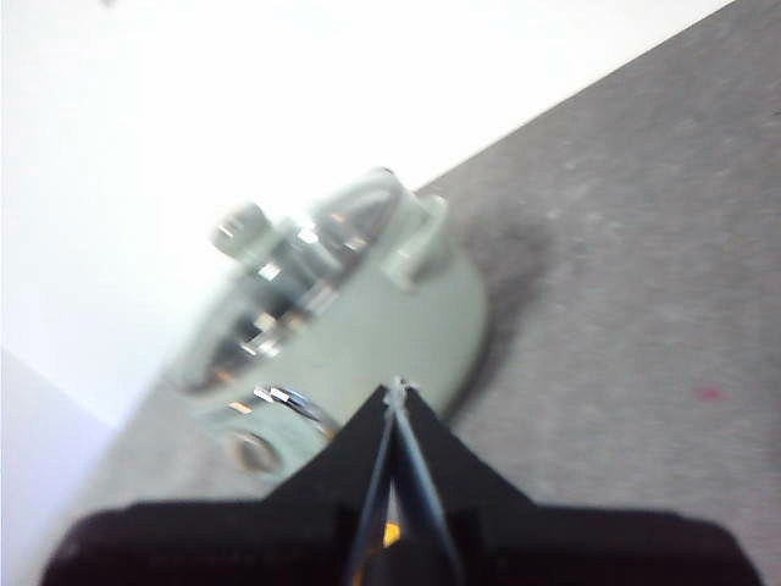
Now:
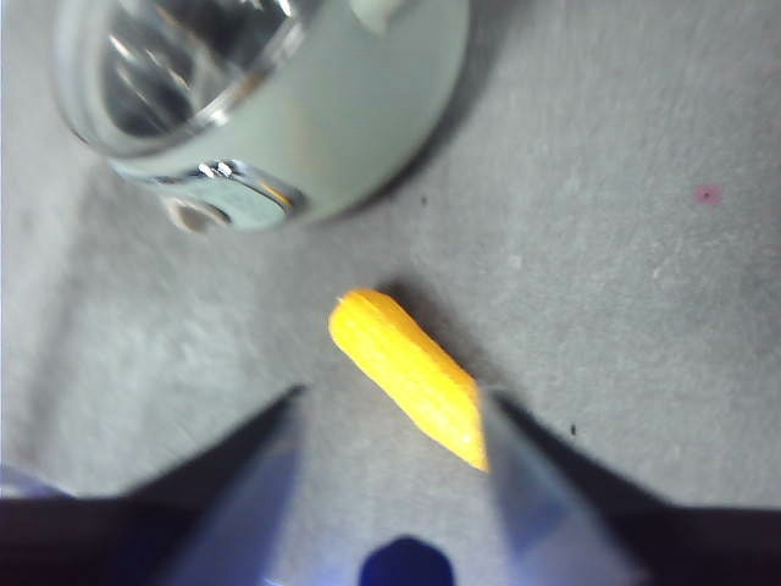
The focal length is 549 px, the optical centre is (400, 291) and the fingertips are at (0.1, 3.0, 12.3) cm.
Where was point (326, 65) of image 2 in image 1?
[358, 313]
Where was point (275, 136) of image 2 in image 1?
[318, 366]
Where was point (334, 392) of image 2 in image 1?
out of view
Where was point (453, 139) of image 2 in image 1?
[480, 399]
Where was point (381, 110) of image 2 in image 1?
[408, 357]
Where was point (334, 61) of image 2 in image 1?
[366, 311]
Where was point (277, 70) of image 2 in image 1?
[316, 314]
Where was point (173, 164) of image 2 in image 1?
[235, 392]
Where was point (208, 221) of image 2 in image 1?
[261, 459]
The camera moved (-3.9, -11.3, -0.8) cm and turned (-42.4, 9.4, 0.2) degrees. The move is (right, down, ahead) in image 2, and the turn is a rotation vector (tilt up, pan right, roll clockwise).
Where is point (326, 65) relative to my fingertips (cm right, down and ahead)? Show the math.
In image 1: (358, 313)
Lens distortion: small
Without the rotation = (358, 313) rotated by (42.4, -9.4, -0.2) degrees = (231, -180)
Disparity in y = -180 - 65 = -245 px
Pixels from centre = -180 - 291 = -471 px
Depth = (focal length * move down - pixels from centre * move ahead) / disparity = (549 * (-11.3) - (-471) * (-0.8)) / (-245) = (-6203.7 - 376.8) / (-245) = -6580.5 / (-245) = 26.9 cm
Right of the camera = (x - centre x) * depth / focal length = (326 - 400) * 26.9 / 549 = -3.6 cm
Down from the camera = (y - centre y) * depth / focal length = (65 - 291) * 26.9 / 549 = -11.1 cm
Offset = (right, down, depth) - fingertips = (-3.6, -11.1, 26.9) - (0.1, 3.0, 12.3) = (-3.7, -14.1, 14.6) cm
Would closing now pinch that exact spot? no
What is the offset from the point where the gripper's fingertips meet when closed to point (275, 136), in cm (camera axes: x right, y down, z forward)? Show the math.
In image 1: (318, 366)
Lens distortion: small
Without the rotation = (318, 366) rotated by (42.4, -9.4, -0.2) degrees = (190, -96)
Disparity in y = -96 - 136 = -232 px
Pixels from centre = -96 - 291 = -387 px
Depth = (focal length * move down - pixels from centre * move ahead) / disparity = (549 * (-11.3) - (-387) * (-0.8)) / (-232) = (-6203.7 - 309.6) / (-232) = -6513.3 / (-232) = 28.1 cm
Right of the camera = (x - centre x) * depth / focal length = (275 - 400) * 28.1 / 549 = -6.4 cm
Down from the camera = (y - centre y) * depth / focal length = (136 - 291) * 28.1 / 549 = -7.9 cm
Offset = (right, down, depth) - fingertips = (-6.4, -7.9, 28.1) - (0.1, 3.0, 12.3) = (-6.5, -10.9, 15.8) cm
Would closing now pinch that exact spot? no
